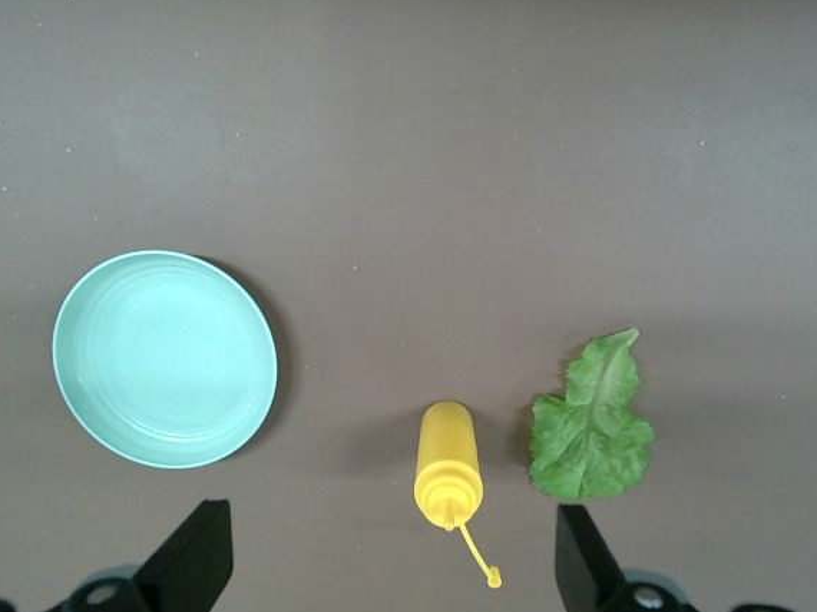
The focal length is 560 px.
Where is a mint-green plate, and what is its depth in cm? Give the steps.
Location: (165, 361)
Endpoints: (53, 359), (275, 359)
Span in the image = 275 - 53 = 222 px
Actual span ~ 19.7 cm
Depth = focal length * actual span / span in the image = 560 * 19.7 / 222 = 49.7 cm
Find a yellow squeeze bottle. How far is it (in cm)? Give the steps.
Location: (449, 480)
Endpoints: (417, 503), (482, 492)
Span in the image = sqrt((482 - 417)**2 + (503 - 492)**2) = 66 px
Actual span ~ 4.5 cm
Depth = focal length * actual span / span in the image = 560 * 4.5 / 66 = 38.2 cm
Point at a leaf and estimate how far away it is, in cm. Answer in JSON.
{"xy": [589, 445], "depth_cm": 50.5}
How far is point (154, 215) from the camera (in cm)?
48.7
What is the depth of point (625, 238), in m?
0.483
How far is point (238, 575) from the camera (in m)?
0.549
